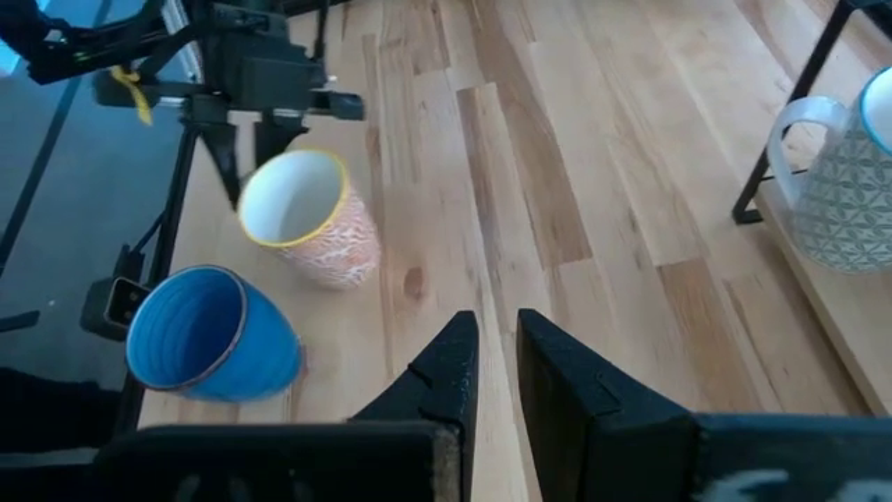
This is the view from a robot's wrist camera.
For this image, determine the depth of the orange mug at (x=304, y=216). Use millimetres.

366 millimetres

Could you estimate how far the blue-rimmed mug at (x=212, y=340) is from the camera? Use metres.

0.353 metres

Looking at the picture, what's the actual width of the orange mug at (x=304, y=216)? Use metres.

0.078 metres

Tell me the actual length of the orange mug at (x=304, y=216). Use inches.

4.6 inches

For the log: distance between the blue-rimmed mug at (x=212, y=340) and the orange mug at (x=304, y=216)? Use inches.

4.7 inches

